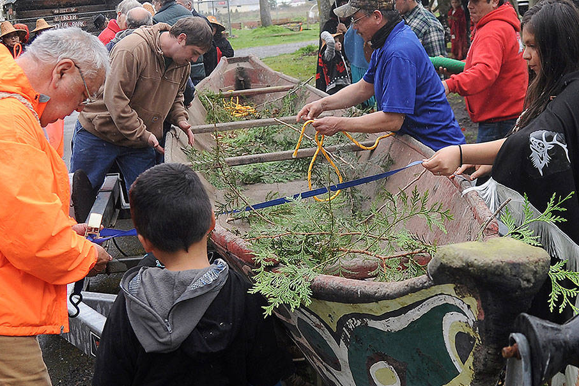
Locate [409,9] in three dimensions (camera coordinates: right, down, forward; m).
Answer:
(1.22, -1.86, 6.77)

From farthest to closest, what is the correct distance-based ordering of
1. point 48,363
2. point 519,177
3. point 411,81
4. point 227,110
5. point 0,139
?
1. point 227,110
2. point 48,363
3. point 411,81
4. point 519,177
5. point 0,139

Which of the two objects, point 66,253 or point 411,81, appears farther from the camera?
point 411,81

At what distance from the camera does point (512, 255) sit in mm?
1576

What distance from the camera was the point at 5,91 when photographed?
2.39m

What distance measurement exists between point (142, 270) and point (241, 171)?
2.86 metres

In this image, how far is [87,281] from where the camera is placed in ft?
18.4

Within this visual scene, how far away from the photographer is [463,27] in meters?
10.4

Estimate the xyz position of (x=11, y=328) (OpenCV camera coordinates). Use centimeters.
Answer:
(-97, 47, 235)

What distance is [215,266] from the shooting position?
2.23 m

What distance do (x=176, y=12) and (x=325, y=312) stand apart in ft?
19.9

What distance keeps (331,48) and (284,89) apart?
1998 mm

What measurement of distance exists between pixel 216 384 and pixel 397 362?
60cm

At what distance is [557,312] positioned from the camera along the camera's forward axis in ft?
8.77

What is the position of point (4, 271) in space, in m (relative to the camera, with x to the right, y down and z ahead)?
(-0.98, 0.27, 2.31)

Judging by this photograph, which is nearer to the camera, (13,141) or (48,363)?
(13,141)

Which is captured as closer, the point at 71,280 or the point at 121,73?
the point at 71,280

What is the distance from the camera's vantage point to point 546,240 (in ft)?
8.52

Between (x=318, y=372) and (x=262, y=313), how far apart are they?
0.67 meters

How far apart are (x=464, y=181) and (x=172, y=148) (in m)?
2.43

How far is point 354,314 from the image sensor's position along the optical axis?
7.19 feet

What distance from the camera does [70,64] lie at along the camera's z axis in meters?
2.57

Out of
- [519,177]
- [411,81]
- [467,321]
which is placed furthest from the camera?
[411,81]
